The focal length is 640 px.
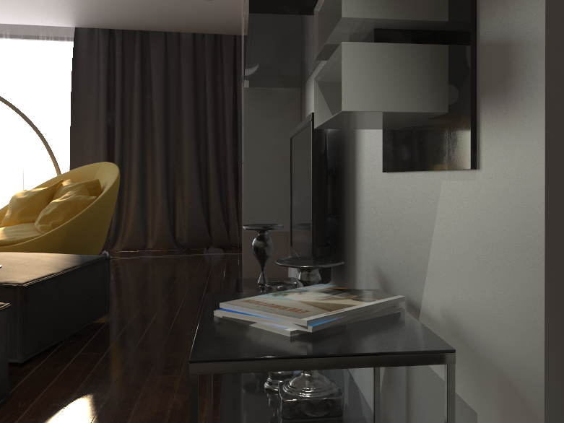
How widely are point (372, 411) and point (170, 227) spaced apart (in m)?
5.80

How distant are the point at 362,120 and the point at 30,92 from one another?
6.88 meters

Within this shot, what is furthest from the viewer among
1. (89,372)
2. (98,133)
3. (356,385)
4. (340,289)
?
(98,133)

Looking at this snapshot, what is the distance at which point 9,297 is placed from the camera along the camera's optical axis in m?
2.95

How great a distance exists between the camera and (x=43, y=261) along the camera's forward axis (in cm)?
346

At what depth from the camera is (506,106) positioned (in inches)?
38.7

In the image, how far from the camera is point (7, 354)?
8.02 ft

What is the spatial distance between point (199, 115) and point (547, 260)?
6884mm

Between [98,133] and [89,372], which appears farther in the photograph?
[98,133]

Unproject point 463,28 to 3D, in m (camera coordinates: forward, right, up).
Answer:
(1.14, 0.33, 0.34)

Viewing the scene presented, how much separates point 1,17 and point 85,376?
5.09 m

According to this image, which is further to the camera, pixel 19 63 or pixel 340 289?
pixel 19 63

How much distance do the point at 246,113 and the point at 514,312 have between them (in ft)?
11.2

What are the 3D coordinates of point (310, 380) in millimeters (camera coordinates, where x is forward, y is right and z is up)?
(2042, 90, -537)

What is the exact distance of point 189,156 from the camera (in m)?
7.40

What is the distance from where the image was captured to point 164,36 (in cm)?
728

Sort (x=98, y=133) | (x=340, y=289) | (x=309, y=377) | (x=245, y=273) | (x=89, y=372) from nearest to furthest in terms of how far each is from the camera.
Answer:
(x=340, y=289) → (x=309, y=377) → (x=89, y=372) → (x=245, y=273) → (x=98, y=133)

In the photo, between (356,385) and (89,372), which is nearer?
(356,385)

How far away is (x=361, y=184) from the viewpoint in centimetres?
219

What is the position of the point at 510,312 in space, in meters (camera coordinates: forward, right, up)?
(0.99, 0.36, -0.16)

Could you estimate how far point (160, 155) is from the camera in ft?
24.1

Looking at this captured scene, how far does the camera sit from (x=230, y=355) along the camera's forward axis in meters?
1.07

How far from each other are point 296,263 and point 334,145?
3.01ft
